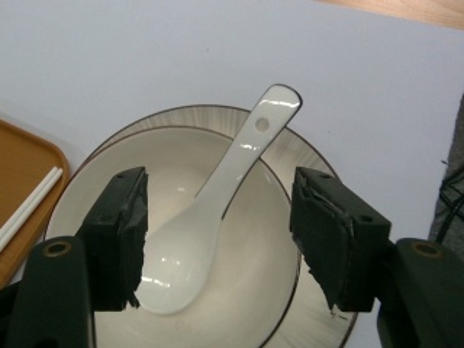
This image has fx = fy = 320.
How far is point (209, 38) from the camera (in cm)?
28.7
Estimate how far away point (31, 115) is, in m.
0.275
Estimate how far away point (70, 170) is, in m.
0.239
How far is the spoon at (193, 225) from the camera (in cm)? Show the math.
Real span ≈ 12.8 cm
Opposite edges: (150, 309), (265, 91)
Span in the image = sqrt((265 - 150)^2 + (309 - 91)^2) = 246 px
Distance from the camera = focal length * real span / span in the image = 320 * 12.8 / 246 = 16.7 cm
